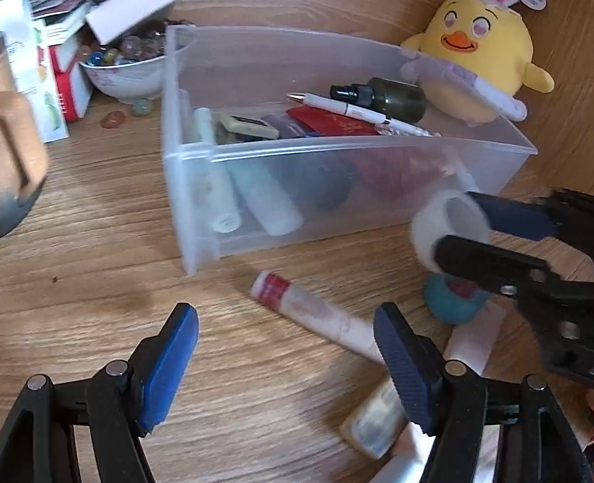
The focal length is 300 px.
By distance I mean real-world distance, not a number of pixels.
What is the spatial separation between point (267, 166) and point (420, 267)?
12.3 centimetres

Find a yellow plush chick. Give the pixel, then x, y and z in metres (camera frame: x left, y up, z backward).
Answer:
(477, 55), at (-0.202, 0.201, -0.241)

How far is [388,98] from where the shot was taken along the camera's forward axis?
24.2cm

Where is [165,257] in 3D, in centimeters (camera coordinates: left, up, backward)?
(7.0, -0.9, -15.0)

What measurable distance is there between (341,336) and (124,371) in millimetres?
95

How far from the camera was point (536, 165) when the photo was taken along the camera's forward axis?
311mm

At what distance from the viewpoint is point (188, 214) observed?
4.38 inches

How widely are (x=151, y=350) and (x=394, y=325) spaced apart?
78 mm

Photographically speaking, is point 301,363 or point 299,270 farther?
point 299,270

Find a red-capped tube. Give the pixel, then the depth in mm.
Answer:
[312, 310], 138 mm

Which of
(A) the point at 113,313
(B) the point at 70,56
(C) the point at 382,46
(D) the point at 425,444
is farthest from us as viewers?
(C) the point at 382,46

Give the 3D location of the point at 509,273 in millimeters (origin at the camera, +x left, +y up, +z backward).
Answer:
(-81, -13, -94)

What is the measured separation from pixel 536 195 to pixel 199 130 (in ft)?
1.22

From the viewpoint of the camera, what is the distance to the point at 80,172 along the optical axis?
0.17 m

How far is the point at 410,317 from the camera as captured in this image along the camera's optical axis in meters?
0.16

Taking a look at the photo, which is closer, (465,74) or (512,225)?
(512,225)

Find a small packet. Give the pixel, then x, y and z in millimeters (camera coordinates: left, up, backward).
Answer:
(378, 418), at (-36, -77, -112)

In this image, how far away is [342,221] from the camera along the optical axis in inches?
6.52

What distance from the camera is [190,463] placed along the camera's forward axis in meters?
0.10

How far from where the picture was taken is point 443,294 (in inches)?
5.85
